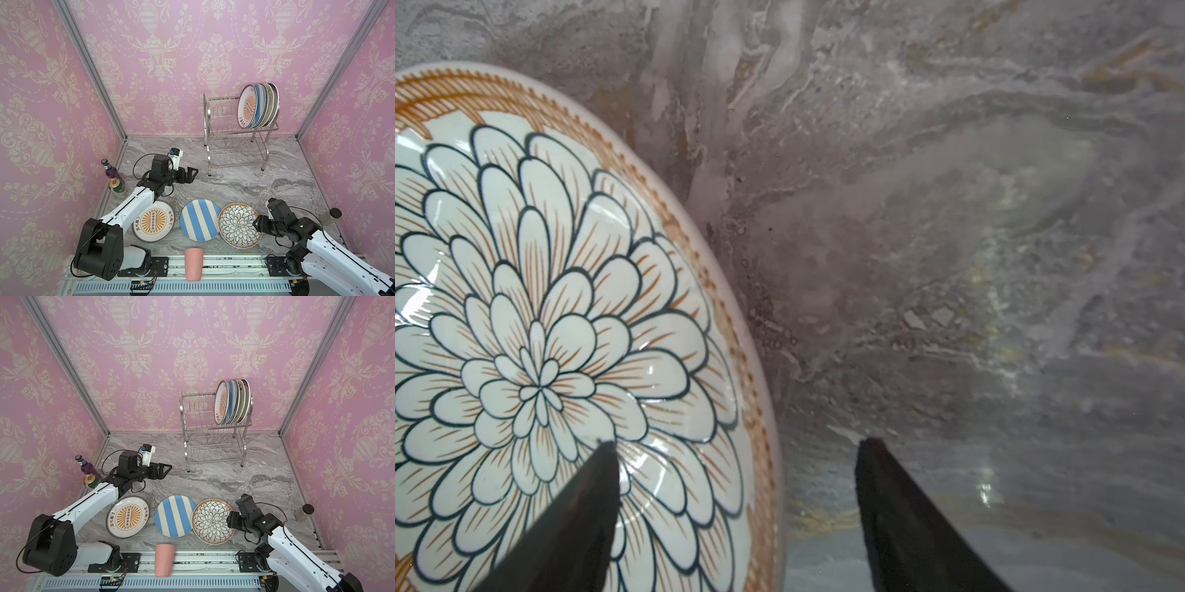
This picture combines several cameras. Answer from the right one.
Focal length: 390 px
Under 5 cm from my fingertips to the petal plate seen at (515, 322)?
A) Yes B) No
B)
